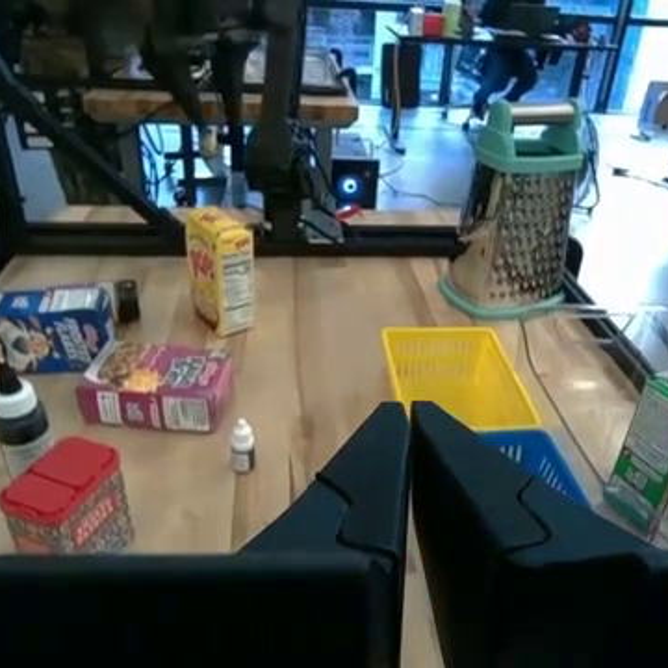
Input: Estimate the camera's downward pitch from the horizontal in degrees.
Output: 32
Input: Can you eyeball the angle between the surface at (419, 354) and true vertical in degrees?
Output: 18
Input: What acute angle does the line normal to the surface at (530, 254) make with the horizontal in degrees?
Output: 3
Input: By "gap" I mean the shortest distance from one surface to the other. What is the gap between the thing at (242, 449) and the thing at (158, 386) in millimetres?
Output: 43
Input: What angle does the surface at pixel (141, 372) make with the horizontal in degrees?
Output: 2
